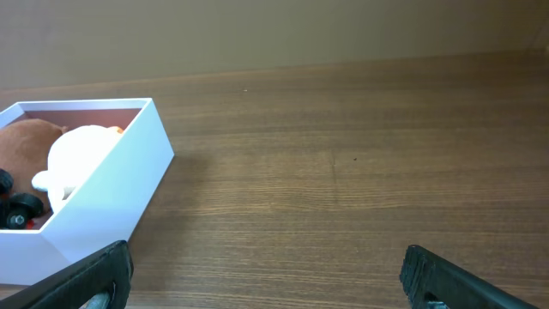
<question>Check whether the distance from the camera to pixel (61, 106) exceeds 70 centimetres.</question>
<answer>No.</answer>
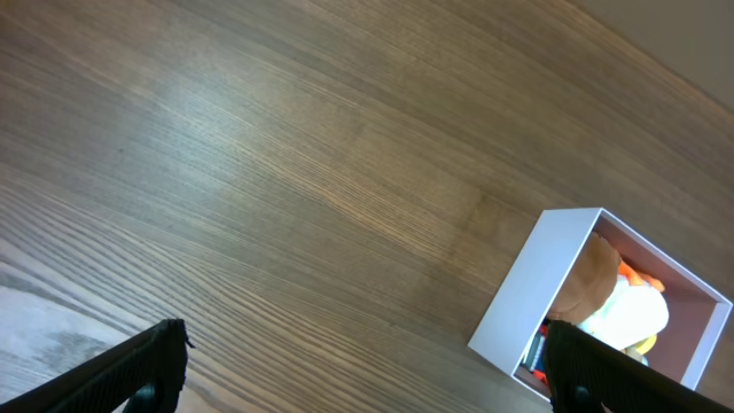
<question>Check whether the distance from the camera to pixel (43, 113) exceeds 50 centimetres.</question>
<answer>No.</answer>
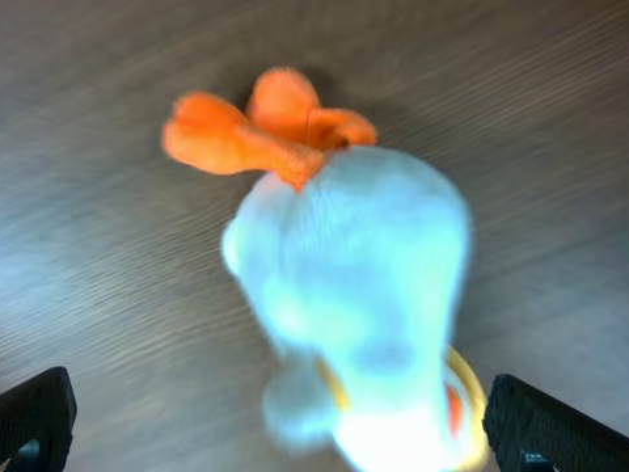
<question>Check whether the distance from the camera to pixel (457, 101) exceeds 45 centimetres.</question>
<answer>No.</answer>
